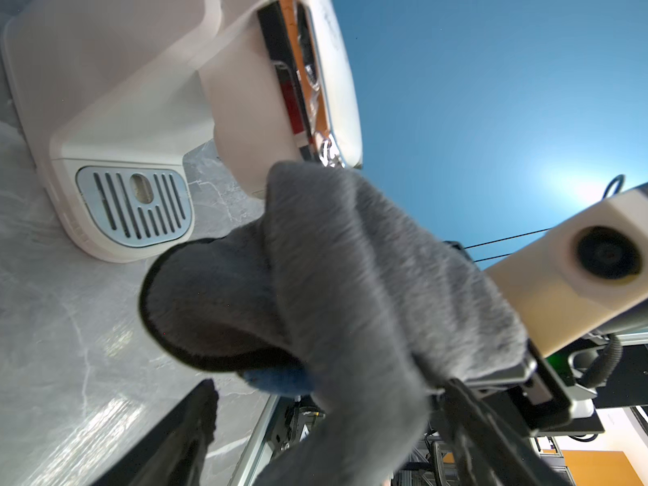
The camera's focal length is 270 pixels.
What planar nudge makes the fingers point straight at the drip tray seen at 137,201?
Options: right by 18.2 centimeters; up by 0.3 centimeters | left by 18.2 centimeters; up by 0.3 centimeters
left by 18.2 centimeters; up by 0.3 centimeters

The drip tray seen at 137,201 — how far ahead of the fingertips along the approach axis?
Options: 8.7 centimeters | 17.9 centimeters | 4.3 centimeters | 36.7 centimeters
17.9 centimeters

